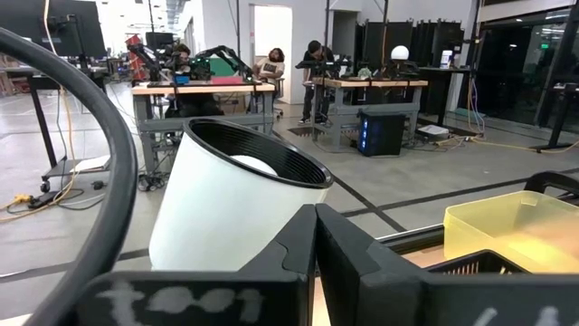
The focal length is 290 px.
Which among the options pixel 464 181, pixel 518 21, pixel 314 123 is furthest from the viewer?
pixel 518 21

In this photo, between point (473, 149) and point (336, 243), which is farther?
point (473, 149)

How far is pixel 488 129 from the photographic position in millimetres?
4652

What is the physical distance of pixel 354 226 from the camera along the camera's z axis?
0.276ft

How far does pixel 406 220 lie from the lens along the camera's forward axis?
84.89 inches

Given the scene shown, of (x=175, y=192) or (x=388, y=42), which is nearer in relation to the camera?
(x=175, y=192)

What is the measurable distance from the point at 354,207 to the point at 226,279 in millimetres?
2384

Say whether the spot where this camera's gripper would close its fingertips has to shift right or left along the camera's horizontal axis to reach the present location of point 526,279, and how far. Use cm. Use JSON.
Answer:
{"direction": "right", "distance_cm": 1.9}

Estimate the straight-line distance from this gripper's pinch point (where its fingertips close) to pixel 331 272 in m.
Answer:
0.03

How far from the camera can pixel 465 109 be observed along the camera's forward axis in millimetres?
5338

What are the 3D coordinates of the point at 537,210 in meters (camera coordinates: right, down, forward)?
(0.362, 0.065, 0.425)

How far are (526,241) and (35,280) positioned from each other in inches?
83.89

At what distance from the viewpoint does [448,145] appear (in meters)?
3.91

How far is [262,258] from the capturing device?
65 mm

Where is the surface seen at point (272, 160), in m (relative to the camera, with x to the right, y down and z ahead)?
(-0.015, -0.004, 0.239)

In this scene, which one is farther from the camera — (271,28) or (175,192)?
(271,28)

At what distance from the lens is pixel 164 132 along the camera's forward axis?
278.8 centimetres

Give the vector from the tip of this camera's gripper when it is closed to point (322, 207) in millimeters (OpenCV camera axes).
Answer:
(1, -5, -7)

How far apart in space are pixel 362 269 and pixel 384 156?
3.62 m

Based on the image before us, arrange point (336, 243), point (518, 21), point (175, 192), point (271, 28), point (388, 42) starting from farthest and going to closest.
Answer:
point (271, 28) → point (518, 21) → point (388, 42) → point (175, 192) → point (336, 243)

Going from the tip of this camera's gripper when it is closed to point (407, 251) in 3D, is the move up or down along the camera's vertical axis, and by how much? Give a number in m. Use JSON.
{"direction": "down", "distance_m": 0.100}

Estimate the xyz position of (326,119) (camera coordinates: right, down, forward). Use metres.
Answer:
(0.469, -0.631, 3.959)

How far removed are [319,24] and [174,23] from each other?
2.70 metres

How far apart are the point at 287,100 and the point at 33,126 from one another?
4152 mm

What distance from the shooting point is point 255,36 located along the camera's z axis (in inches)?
224.75

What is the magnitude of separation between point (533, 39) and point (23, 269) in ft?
21.11

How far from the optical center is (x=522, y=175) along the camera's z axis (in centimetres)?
299.8
